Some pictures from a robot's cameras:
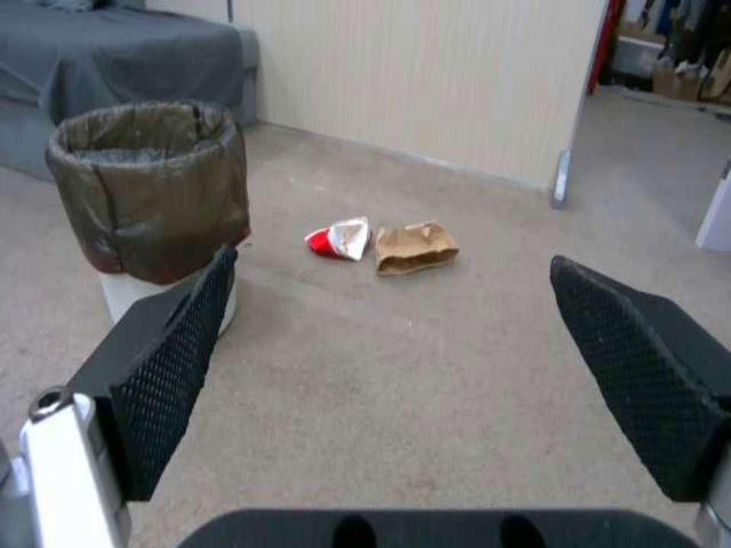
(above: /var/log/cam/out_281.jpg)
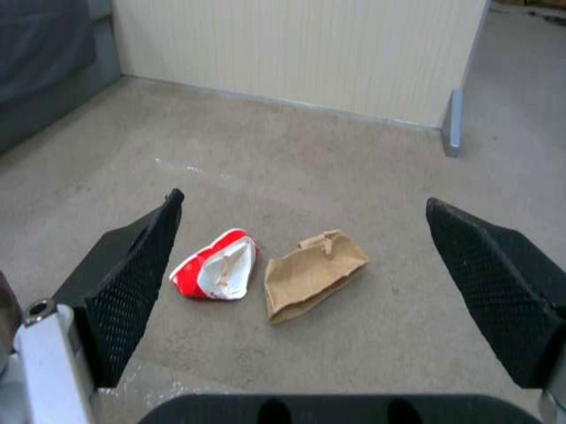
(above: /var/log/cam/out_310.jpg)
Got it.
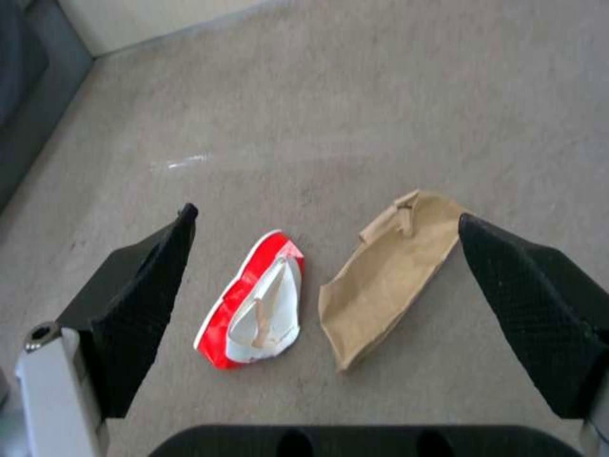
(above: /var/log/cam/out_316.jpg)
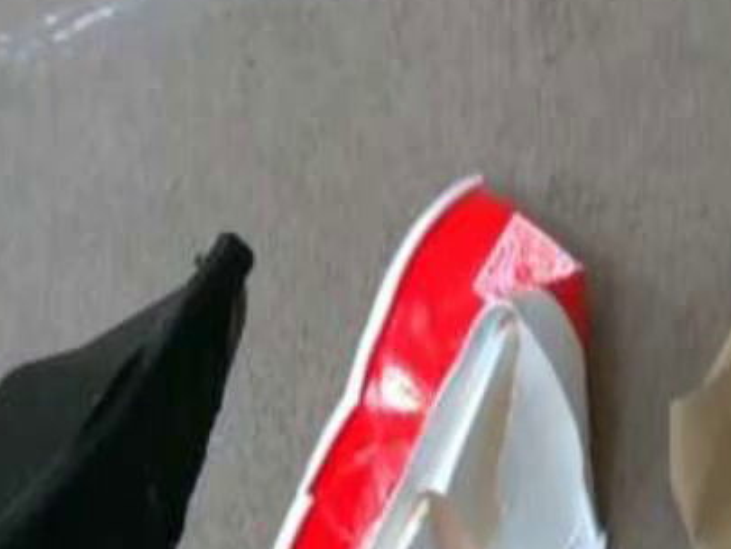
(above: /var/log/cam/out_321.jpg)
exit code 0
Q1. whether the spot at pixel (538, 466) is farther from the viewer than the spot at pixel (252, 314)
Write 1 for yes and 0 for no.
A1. 0

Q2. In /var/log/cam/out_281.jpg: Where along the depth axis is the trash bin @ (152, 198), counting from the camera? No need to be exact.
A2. 48 cm.

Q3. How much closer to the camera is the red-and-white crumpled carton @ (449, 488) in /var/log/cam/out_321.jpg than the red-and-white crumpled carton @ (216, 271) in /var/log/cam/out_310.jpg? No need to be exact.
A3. 23 cm.

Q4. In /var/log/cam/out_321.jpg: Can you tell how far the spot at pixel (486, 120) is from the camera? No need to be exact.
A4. 37 cm.

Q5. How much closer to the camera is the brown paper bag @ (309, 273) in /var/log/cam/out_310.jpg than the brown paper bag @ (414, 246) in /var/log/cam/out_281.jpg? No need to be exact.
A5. 36 cm.

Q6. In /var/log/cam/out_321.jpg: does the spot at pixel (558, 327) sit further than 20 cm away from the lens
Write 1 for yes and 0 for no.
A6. 1

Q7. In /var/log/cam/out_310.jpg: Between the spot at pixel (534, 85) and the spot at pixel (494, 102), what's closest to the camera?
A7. The spot at pixel (494, 102).

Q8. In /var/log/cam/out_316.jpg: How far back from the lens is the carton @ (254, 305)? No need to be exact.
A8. 36 cm.

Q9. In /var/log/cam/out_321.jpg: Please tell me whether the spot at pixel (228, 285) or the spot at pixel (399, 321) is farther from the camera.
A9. The spot at pixel (399, 321).

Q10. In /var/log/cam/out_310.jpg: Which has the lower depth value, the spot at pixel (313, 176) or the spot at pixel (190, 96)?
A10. The spot at pixel (313, 176).

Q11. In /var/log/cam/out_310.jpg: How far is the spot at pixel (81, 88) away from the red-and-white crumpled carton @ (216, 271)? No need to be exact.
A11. 84 cm.

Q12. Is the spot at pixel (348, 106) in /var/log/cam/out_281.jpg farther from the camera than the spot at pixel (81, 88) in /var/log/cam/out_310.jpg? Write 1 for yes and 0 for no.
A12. 1

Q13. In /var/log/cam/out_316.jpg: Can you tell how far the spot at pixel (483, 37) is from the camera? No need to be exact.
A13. 56 cm.

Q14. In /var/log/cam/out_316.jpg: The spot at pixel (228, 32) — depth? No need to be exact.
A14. 83 cm.

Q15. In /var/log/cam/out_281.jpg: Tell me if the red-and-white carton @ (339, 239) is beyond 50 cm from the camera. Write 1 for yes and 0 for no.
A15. 1

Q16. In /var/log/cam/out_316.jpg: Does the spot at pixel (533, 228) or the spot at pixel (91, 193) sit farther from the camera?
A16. The spot at pixel (91, 193).

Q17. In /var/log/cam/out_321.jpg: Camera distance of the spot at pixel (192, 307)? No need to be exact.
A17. 11 cm.

